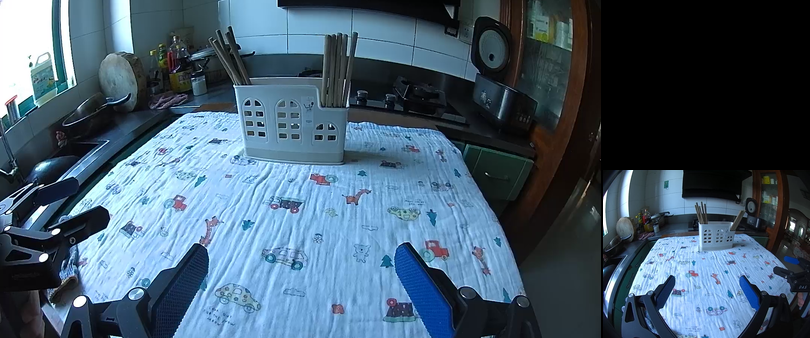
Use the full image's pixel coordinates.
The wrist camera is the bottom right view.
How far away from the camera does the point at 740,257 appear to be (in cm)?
37.2

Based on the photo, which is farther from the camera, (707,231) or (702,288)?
(707,231)

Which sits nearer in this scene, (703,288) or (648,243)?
(703,288)

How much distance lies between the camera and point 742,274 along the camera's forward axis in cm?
28.5

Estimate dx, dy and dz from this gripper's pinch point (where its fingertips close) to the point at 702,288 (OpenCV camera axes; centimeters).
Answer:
(-1.5, 7.6, 10.4)

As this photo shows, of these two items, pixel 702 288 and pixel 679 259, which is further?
pixel 679 259

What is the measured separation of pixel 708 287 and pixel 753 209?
4.552 feet

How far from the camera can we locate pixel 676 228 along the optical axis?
0.809m

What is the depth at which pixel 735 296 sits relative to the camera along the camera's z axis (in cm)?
20.8

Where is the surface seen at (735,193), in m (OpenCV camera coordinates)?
(0.435, -0.933, 0.921)

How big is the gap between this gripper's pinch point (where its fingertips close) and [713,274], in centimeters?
16.4

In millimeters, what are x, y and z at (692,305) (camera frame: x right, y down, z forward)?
(-41, 144, 184)

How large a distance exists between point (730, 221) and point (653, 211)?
1172 millimetres

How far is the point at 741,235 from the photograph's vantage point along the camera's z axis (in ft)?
2.152

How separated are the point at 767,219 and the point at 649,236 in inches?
65.19

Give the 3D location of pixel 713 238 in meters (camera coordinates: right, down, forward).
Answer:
(0.031, -0.073, 0.389)

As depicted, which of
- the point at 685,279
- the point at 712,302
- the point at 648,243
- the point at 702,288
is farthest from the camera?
the point at 648,243

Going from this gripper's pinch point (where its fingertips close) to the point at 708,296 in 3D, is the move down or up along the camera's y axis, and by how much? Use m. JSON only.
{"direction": "down", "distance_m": 0.093}

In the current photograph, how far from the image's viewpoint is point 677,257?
0.366m

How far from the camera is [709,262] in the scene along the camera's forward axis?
0.342 meters

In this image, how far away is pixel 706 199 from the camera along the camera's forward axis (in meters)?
0.987

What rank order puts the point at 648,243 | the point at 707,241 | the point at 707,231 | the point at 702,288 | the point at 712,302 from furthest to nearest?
1. the point at 648,243
2. the point at 707,241
3. the point at 707,231
4. the point at 702,288
5. the point at 712,302

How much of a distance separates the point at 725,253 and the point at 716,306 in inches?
10.76

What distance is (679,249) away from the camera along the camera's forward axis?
42.5cm

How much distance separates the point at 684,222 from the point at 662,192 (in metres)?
0.622

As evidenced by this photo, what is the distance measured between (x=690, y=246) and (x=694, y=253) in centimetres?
8.0

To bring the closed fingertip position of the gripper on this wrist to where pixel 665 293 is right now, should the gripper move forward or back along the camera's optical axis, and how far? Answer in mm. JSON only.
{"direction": "back", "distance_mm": 56}
